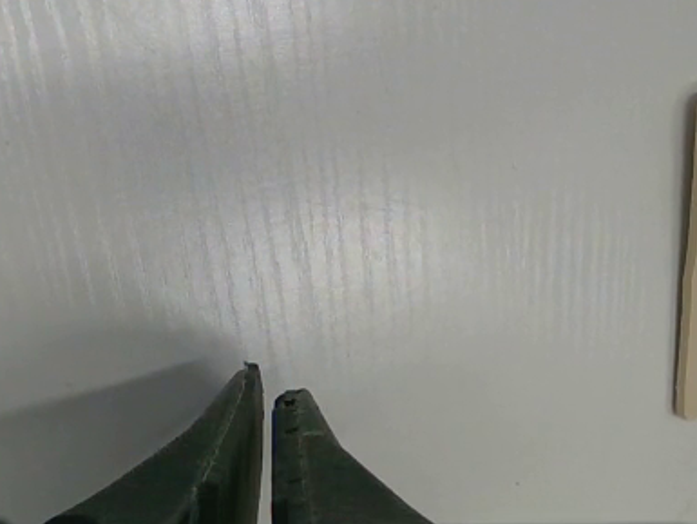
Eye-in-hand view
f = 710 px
Of pixel (687, 334) and pixel (500, 262), the one farther from the camera is pixel (687, 334).
Pixel (207, 220) has a depth from the camera of 5.9 inches.
In camera coordinates, pixel (679, 421) has a depth of 9.4 inches.
Measured from the camera, pixel (527, 446) is 8.2 inches away.
